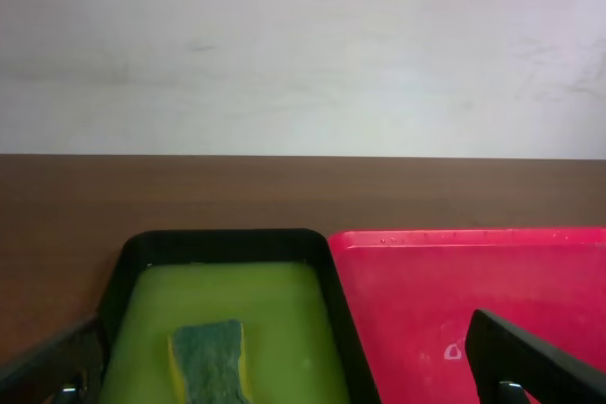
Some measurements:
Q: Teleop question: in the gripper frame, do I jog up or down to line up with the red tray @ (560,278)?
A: Shift down.
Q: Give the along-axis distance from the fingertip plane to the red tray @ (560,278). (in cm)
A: 24.1 cm more.
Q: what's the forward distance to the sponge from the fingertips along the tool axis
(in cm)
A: Approximately 9.8 cm.
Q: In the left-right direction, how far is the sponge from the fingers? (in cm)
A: Close to 5.4 cm left.
